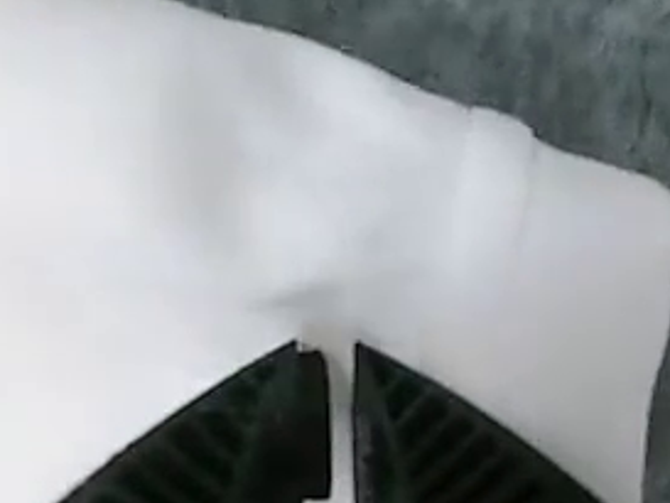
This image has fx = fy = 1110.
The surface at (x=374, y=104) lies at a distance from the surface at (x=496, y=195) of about two centimetres.
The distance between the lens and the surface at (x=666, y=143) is fourteen centimetres.
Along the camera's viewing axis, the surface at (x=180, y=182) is fourteen centimetres out.
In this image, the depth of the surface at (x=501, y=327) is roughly fifteen centimetres.
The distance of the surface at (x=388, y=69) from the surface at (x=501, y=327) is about four centimetres.
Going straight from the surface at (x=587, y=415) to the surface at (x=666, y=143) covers four centimetres.
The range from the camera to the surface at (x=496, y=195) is fourteen centimetres.
